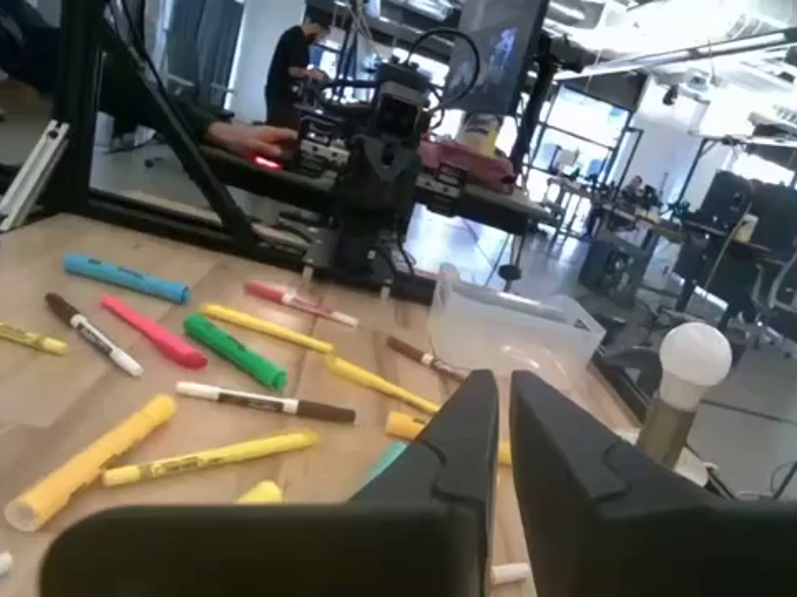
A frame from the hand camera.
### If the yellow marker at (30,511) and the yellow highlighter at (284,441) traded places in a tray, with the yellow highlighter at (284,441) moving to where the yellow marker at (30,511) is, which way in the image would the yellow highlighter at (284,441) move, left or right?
left

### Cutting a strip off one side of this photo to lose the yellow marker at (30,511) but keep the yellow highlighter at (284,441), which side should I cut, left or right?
left

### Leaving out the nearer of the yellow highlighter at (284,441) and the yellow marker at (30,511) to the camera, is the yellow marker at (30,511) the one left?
no

